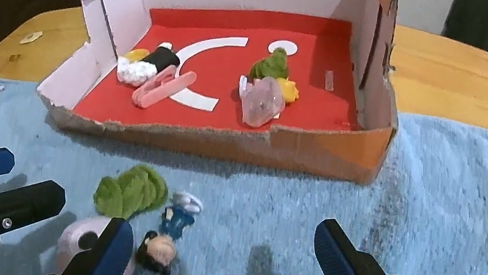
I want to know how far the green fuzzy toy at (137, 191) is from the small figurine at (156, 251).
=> 3.7 cm.
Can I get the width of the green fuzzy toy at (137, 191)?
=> 2.5 cm.
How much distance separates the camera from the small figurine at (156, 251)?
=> 15.3 cm.
